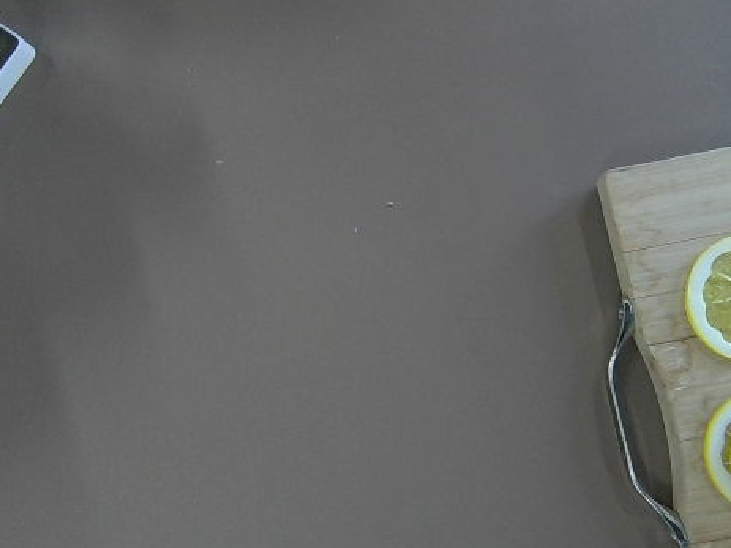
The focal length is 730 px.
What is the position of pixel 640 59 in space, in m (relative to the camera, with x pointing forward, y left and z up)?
(0.369, -0.140, 0.110)

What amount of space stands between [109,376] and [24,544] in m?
0.089

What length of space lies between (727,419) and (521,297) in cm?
10.6

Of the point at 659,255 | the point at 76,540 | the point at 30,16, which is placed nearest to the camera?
the point at 659,255

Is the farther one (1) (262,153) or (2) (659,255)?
(1) (262,153)

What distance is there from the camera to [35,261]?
380 millimetres

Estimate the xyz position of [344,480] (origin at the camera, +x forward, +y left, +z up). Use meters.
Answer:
(0.355, 0.010, -0.100)

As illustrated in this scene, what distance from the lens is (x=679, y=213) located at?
34.1 cm

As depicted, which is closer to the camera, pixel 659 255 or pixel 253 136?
pixel 659 255

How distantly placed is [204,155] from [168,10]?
0.083 meters

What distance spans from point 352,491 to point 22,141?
24.8 cm

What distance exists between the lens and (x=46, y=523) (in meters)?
0.363

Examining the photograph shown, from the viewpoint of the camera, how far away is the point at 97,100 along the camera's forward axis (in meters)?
0.389

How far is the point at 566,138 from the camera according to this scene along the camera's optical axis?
1.204 ft

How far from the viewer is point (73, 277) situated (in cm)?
37.8

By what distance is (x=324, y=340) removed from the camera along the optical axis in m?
0.364

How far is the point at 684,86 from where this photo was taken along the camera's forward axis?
1.200 feet

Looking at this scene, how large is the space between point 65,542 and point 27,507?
0.026 m

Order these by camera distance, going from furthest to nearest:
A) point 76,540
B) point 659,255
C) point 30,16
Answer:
point 30,16, point 76,540, point 659,255

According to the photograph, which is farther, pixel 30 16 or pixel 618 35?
pixel 30 16

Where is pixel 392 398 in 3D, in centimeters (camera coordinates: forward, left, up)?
(35.8, -1.3, -6.1)

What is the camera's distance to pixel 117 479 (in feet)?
1.192

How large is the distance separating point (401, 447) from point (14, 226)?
0.745 feet
